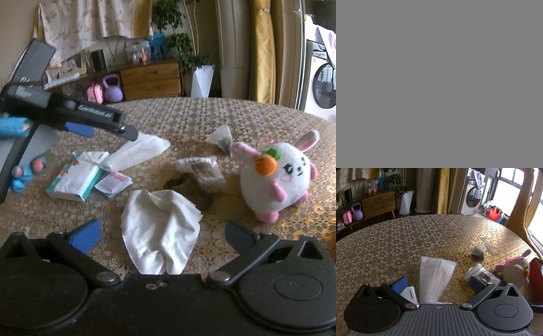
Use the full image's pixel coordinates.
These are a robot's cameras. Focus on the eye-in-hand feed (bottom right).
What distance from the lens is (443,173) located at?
1022 mm

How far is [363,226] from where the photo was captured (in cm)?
110.8

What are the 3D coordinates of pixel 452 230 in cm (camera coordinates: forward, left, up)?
(38.7, -5.8, 9.7)

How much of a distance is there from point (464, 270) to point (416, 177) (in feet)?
5.40

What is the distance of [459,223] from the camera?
0.44m

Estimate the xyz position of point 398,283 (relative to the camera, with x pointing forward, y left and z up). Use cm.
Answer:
(10.9, 5.0, -3.6)

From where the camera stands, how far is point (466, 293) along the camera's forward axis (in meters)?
0.21

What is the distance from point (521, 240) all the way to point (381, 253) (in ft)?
2.44

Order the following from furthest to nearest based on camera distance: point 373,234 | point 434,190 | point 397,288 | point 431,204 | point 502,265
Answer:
point 431,204 → point 434,190 → point 373,234 → point 502,265 → point 397,288

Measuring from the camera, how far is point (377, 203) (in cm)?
100.7

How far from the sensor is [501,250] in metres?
0.34

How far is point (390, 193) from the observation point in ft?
3.39

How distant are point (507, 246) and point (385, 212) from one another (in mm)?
1493

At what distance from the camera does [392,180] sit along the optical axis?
1.03 metres

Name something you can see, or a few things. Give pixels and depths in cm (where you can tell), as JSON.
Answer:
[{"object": "red box", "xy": [535, 271]}, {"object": "white tissue sheet", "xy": [435, 277], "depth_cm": 20.3}]

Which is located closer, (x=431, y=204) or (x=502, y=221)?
(x=431, y=204)

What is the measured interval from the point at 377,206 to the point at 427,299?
142.2 centimetres

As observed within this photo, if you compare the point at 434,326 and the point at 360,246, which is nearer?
the point at 434,326
